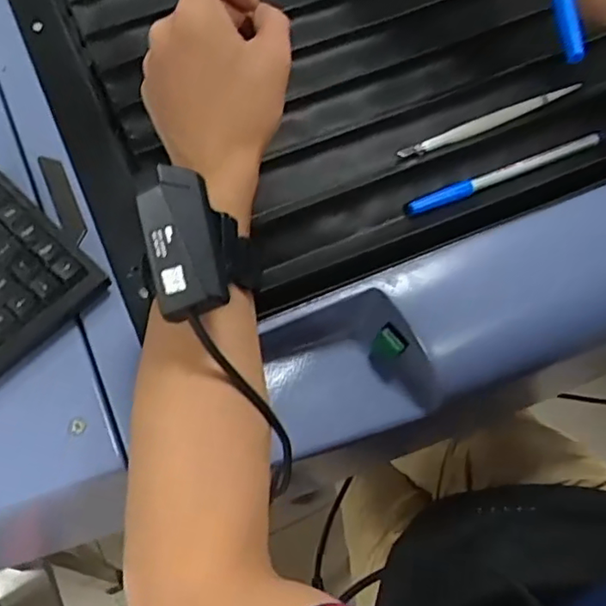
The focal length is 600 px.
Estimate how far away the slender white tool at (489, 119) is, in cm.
44.4
